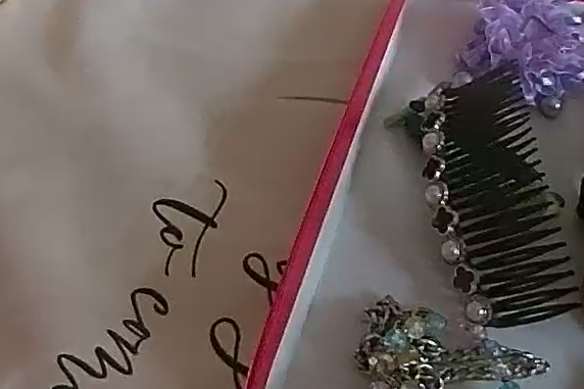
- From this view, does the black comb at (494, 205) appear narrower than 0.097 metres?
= Yes.
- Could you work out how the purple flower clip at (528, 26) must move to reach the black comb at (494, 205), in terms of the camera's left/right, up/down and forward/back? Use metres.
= 0.032 left, then 0.094 down, then 0.059 back
